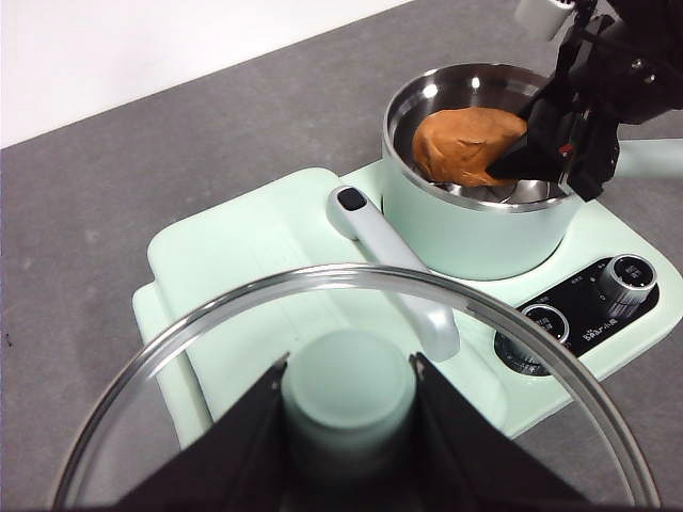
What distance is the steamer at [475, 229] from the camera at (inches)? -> 12.9 in
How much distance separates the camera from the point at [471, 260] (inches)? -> 14.0 in
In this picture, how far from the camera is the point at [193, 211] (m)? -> 0.510 m
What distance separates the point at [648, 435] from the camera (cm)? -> 35.5 cm
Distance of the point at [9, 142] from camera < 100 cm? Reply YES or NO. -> YES
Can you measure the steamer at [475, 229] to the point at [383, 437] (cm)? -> 24.9 cm
